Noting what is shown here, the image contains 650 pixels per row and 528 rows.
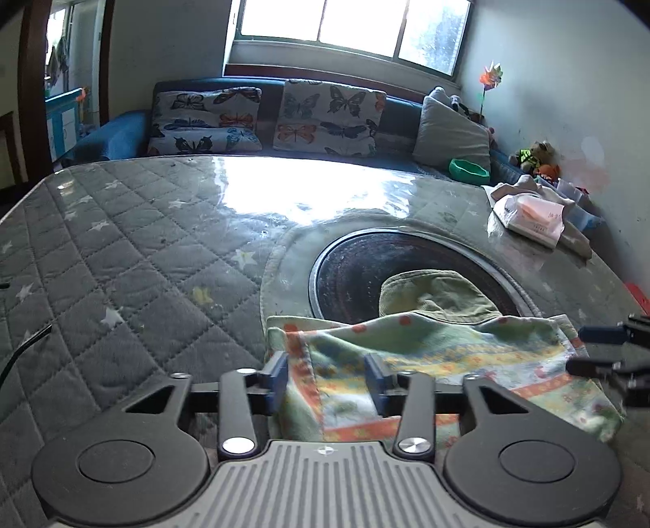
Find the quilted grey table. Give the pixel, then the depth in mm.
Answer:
[142,252], 259 mm

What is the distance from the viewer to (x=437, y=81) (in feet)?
7.686

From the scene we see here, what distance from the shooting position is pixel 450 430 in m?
0.153

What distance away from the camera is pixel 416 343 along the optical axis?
0.208m

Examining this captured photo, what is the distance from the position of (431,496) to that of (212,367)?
172mm

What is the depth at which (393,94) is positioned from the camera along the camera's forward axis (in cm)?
211.9

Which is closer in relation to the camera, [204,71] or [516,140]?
[204,71]

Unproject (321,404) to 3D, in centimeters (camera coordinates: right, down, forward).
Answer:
(-0.2, 7.9, 15.7)

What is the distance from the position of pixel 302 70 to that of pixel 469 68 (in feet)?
5.410

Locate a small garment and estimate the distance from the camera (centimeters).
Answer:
(447, 358), 20.1 centimeters

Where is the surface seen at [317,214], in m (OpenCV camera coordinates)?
(-0.010, -0.061, 0.365)

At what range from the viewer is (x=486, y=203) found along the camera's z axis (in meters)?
0.544

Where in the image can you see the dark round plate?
[354,268]

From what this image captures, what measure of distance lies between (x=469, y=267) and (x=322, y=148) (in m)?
1.471

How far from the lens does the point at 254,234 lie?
0.309 meters

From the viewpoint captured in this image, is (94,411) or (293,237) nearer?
(94,411)

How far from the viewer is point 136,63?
1.281 m

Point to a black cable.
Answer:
(33, 339)

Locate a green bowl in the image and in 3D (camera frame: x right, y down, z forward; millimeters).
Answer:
[470,171], at (921, -608, 1718)

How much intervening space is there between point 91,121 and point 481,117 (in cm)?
348.6

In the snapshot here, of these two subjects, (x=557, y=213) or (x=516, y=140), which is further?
(x=516, y=140)

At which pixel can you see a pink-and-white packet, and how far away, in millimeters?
(533, 217), 438 millimeters

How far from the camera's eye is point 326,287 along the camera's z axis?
0.869ft
